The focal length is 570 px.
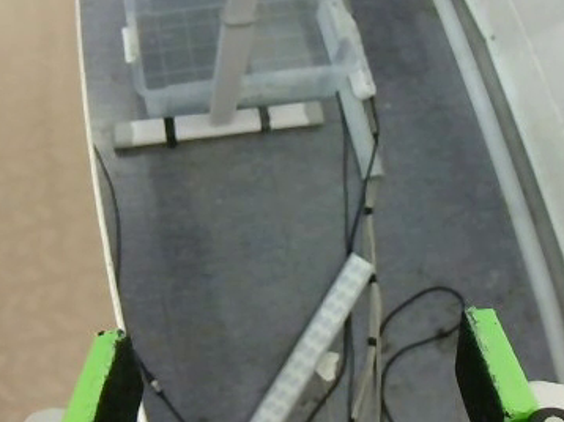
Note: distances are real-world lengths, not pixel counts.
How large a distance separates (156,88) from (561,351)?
3.928ft

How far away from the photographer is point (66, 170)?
360 millimetres

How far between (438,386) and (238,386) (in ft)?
1.484

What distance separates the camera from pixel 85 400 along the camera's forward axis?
0.360 feet

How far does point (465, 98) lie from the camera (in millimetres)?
1488

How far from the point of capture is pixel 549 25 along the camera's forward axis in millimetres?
1218

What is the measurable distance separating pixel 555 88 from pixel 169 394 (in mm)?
1125

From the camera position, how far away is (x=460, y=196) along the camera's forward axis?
1.396m

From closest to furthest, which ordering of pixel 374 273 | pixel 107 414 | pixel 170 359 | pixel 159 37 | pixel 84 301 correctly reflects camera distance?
pixel 107 414, pixel 84 301, pixel 170 359, pixel 374 273, pixel 159 37

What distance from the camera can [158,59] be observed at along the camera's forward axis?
54.80 inches

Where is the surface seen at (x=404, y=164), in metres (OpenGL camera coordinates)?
(0.302, 0.114, -1.400)

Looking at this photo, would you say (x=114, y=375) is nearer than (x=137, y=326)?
Yes

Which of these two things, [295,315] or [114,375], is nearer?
[114,375]

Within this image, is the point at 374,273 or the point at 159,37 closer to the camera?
the point at 374,273

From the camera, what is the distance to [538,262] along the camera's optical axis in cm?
135.7

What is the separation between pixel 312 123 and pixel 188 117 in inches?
11.83

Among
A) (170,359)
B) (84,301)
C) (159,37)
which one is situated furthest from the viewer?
(159,37)

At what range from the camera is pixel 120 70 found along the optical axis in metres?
1.377

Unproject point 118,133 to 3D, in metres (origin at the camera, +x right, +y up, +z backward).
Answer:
(-0.382, 0.179, -1.299)

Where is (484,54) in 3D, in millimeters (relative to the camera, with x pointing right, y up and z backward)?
(560, 435, -1489)

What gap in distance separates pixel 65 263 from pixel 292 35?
1.259 meters

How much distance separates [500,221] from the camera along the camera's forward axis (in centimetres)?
138.9

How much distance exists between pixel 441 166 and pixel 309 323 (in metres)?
0.526
